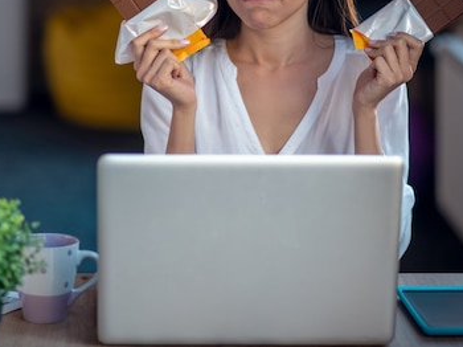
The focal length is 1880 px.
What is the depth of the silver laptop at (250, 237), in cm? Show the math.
Endpoints: (97, 249), (399, 249)
Real size ≈ 33.1 cm
Size in pixels = 399 - 97 = 302 px
Depth = focal length · real size / size in pixels = 1880 · 33.1 / 302 = 206.1 cm
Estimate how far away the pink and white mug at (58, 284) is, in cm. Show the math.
Endpoints: (53, 232), (53, 323)
Real size ≈ 10.7 cm
Size in pixels = 323 - 232 = 91 px
Depth = focal length · real size / size in pixels = 1880 · 10.7 / 91 = 221.1 cm
